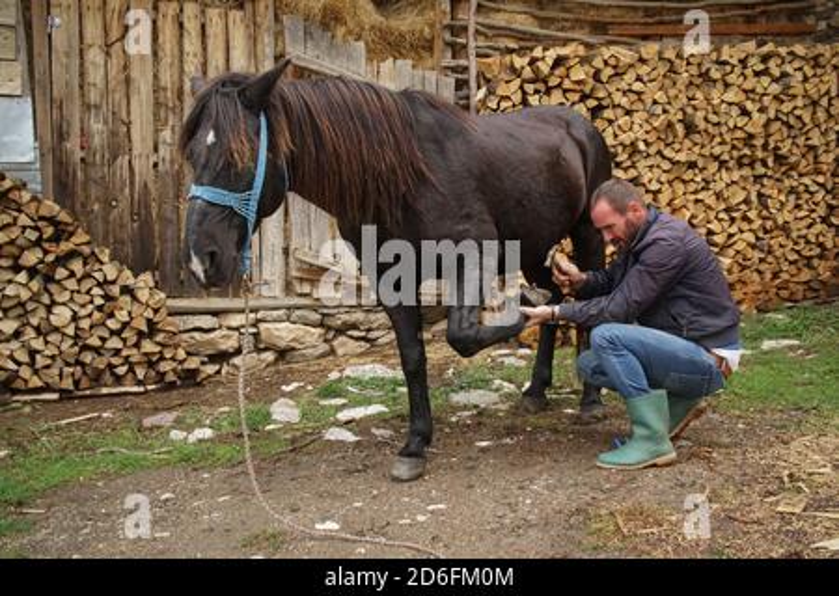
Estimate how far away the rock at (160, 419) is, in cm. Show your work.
Edges: (141, 420), (177, 417)
Physical size ≈ 23.6 cm
Size in pixels = √((177 - 141)² + (420 - 417)²) = 36 px
Focal length ≈ 870 px
Distance = focal length · physical size / size in pixels = 870 · 23.6 / 36 = 570.3 cm
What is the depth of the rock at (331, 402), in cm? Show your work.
Edges: (318, 403), (348, 401)
Physical size ≈ 20.8 cm
Size in pixels = √((348 - 318)² + (403 - 401)²) = 30 px
Distance = focal length · physical size / size in pixels = 870 · 20.8 / 30 = 603.2 cm
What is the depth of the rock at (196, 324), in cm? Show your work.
Edges: (177, 324), (219, 322)
Physical size ≈ 32.8 cm
Size in pixels = √((219 - 177)² + (324 - 322)²) = 42 px
Distance = focal length · physical size / size in pixels = 870 · 32.8 / 42 = 679.4 cm
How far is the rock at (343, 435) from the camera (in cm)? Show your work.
Edges: (323, 434), (360, 438)
Physical size ≈ 22.1 cm
Size in pixels = √((360 - 323)² + (438 - 434)²) = 37 px
Distance = focal length · physical size / size in pixels = 870 · 22.1 / 37 = 519.6 cm
